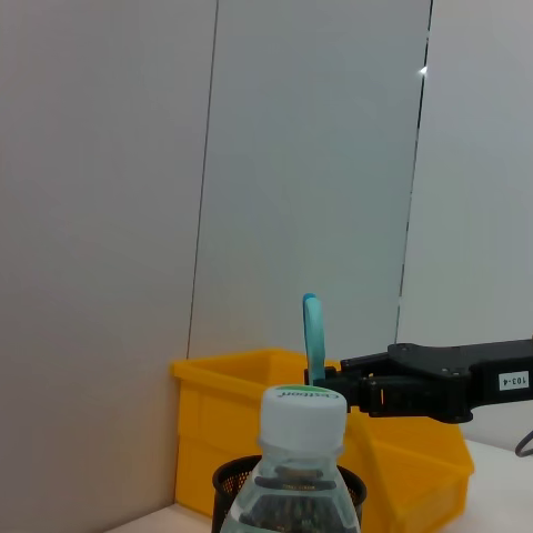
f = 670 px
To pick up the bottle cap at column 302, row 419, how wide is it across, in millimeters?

approximately 30 mm

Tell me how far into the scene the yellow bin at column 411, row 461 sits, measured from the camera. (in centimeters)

approximately 57.0 cm

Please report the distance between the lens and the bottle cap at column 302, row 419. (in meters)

approximately 0.234 m

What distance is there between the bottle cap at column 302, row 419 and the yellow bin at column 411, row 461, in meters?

approximately 0.365 m

